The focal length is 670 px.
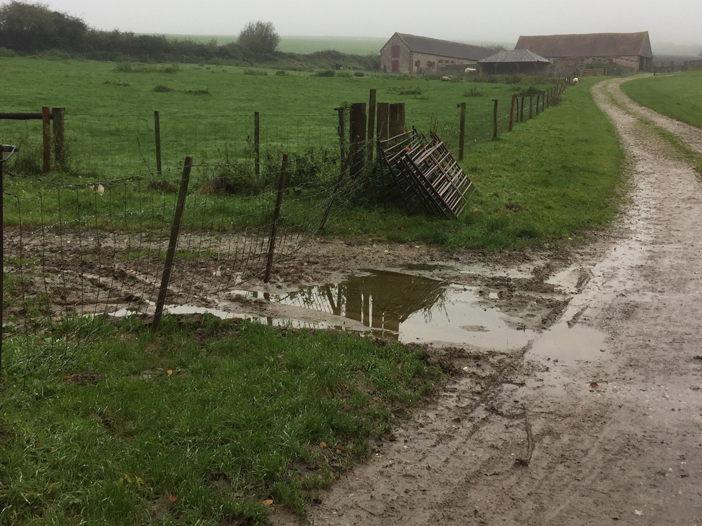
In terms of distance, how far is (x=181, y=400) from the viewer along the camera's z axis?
543 cm

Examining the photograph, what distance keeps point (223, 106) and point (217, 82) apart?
18.0 metres

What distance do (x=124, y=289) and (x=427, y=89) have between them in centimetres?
4911

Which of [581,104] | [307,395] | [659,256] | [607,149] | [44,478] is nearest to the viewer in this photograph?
[44,478]

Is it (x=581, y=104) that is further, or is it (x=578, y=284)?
(x=581, y=104)

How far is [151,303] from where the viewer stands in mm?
7947

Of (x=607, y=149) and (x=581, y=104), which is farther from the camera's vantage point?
(x=581, y=104)

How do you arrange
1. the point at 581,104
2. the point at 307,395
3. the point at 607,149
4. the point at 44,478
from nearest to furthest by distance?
the point at 44,478
the point at 307,395
the point at 607,149
the point at 581,104

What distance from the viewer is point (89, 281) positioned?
859 cm

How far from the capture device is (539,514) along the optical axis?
444 cm

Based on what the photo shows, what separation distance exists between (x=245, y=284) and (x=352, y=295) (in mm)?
1446

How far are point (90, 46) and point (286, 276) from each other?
79582mm

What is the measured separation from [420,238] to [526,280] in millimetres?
2423

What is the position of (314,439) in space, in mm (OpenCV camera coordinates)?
(-280, 1339, 5159)

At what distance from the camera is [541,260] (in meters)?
10.5

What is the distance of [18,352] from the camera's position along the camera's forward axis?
19.8 feet

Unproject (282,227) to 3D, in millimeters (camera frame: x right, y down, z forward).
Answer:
(-1178, -625, 11435)

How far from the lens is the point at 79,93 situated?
3843 centimetres

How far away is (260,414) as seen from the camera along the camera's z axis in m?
5.30

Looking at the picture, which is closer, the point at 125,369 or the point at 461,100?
the point at 125,369

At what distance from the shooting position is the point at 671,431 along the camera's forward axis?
18.0ft

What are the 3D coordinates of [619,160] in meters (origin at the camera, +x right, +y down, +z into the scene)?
(8.64, -3.32, 21.17)

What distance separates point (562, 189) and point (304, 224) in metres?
7.23
